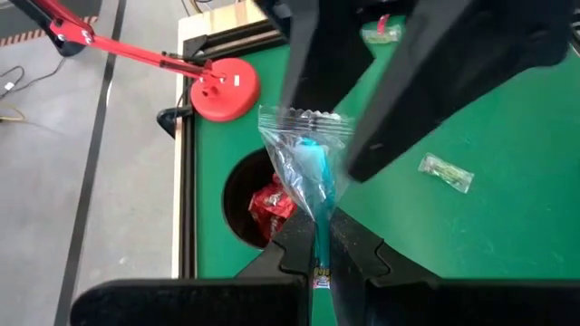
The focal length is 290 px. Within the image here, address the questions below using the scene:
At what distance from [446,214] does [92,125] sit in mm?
2117

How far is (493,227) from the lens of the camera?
1.403 ft

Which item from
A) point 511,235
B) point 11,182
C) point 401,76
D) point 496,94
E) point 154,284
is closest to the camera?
point 154,284

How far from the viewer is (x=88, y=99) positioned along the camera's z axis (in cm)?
199.1

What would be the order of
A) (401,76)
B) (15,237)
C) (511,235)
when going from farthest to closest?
(15,237)
(511,235)
(401,76)

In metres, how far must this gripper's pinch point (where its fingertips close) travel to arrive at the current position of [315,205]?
0.009

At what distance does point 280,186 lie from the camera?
0.459m

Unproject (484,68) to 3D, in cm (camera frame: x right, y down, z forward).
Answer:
(6.3, -3.2, 9.6)

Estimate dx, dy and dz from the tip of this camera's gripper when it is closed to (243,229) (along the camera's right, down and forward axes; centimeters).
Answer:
(-8.1, 7.2, 31.0)

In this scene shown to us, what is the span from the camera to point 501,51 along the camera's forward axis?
3.76 inches

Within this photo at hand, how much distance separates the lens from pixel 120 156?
5.651 ft

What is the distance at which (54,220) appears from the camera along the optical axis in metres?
1.644

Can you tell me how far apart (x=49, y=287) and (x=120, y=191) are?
0.574 meters

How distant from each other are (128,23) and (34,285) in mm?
1870

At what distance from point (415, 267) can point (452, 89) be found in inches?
2.40

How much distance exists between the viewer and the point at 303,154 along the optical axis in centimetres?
10.6

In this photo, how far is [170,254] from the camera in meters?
1.404

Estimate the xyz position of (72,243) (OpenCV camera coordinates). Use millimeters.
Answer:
(-1182, 414, 1557)

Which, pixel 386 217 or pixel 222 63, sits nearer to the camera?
pixel 386 217

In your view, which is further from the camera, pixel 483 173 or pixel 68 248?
pixel 68 248

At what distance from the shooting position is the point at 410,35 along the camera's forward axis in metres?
0.085

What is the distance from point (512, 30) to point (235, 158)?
50.4cm

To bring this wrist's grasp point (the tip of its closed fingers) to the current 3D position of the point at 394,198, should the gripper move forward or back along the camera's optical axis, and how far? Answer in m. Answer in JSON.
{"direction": "forward", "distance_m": 0.363}

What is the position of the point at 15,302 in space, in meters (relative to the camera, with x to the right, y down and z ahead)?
(-1.414, 0.696, 1.491)

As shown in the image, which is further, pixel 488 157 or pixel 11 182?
pixel 11 182

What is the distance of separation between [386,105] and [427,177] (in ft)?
1.430

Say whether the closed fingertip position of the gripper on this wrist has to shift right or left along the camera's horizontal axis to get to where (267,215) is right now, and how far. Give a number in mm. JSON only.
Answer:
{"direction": "left", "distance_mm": 48}
